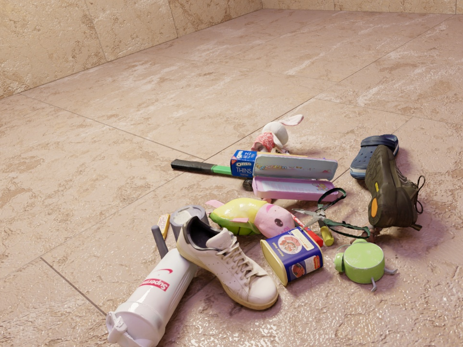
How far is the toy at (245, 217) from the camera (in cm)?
102.7
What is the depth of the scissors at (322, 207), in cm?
99.3
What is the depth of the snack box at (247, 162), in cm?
119.7
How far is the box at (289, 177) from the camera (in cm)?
109.0
